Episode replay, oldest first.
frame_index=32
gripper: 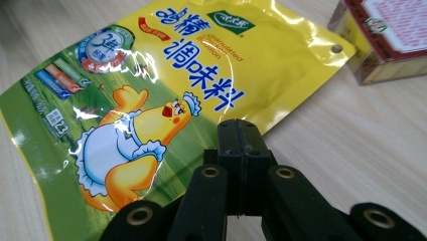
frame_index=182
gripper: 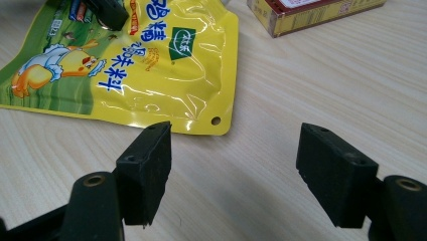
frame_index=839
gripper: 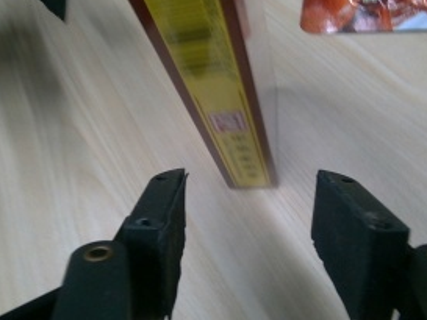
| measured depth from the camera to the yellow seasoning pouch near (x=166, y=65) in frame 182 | 165mm |
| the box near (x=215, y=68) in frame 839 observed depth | 97mm |
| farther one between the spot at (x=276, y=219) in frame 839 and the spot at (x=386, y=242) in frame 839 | the spot at (x=276, y=219) in frame 839 |
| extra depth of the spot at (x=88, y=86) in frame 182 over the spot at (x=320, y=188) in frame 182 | 79mm |
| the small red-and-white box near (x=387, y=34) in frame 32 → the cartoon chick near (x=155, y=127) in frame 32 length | 153mm |
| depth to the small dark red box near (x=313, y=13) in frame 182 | 193mm |
